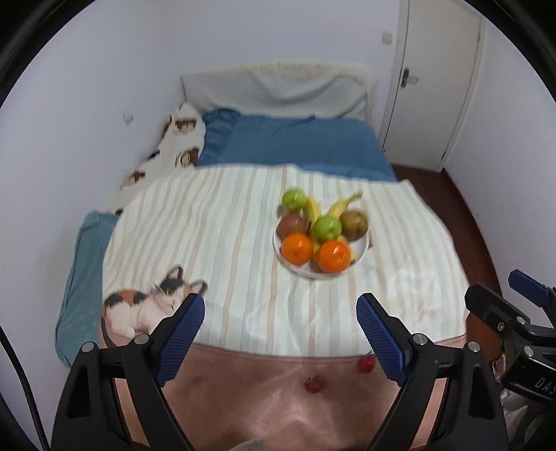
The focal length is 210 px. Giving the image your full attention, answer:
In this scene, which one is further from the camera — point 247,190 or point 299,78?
point 299,78

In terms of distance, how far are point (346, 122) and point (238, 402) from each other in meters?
1.67

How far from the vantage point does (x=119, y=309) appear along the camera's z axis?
343mm

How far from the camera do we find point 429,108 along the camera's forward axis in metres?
1.28

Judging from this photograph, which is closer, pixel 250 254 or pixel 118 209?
pixel 250 254

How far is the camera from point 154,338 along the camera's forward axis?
71mm

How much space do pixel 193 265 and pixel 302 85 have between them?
58.75 inches

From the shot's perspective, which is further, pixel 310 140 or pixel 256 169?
pixel 310 140

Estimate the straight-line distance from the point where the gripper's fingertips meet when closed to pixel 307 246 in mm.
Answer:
281

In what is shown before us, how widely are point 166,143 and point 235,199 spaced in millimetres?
997

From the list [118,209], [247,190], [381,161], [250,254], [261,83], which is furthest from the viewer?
[261,83]

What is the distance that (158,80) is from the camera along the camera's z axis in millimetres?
984

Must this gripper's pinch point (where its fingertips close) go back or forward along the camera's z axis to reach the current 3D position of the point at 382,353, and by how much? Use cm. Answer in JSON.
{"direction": "back", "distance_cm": 5.2}

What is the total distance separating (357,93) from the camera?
1248 mm

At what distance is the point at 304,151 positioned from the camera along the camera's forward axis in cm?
116.4

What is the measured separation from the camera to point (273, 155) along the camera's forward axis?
1.15 meters

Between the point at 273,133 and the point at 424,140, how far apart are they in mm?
1482

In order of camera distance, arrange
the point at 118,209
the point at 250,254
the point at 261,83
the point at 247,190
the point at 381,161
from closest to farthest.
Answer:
the point at 250,254
the point at 247,190
the point at 118,209
the point at 381,161
the point at 261,83

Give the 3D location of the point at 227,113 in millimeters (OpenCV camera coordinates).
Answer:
(-388, -938, 1414)

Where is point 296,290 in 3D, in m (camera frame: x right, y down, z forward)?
(0.035, 0.105, 0.398)

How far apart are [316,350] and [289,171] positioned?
431 mm

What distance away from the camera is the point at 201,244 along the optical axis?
1.446ft

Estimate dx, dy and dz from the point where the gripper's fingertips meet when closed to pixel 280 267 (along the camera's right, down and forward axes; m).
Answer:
(0.005, 0.028, 0.293)

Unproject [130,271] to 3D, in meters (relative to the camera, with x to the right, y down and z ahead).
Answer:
(-0.347, 0.083, 0.408)

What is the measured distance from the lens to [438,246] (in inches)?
14.95

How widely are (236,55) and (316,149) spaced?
0.97 meters

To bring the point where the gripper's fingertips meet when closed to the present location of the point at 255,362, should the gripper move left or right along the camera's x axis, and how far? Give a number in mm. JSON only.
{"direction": "left", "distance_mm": 40}
